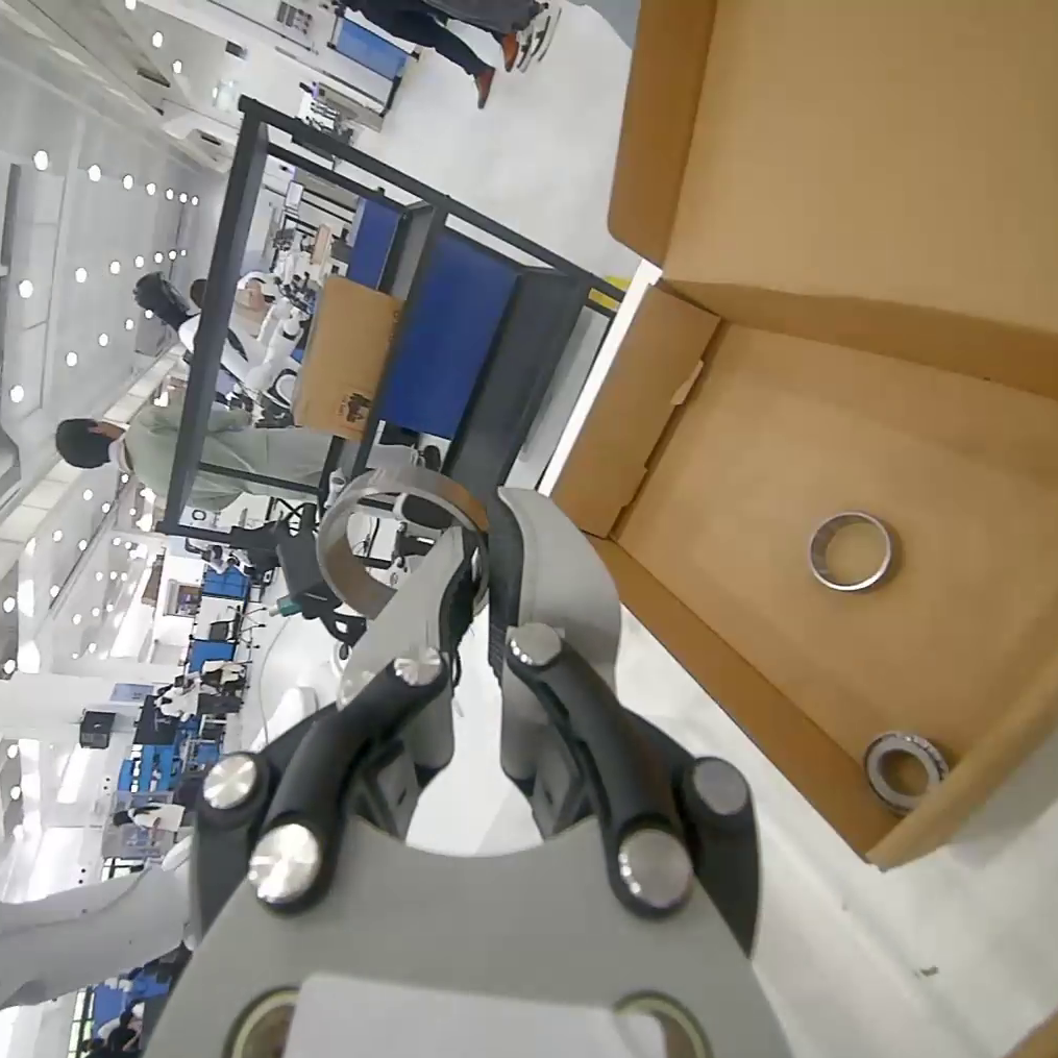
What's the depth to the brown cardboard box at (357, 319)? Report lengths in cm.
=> 101.7
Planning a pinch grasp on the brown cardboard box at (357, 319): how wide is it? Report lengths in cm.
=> 16.4
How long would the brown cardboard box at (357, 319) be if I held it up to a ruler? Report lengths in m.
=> 0.311
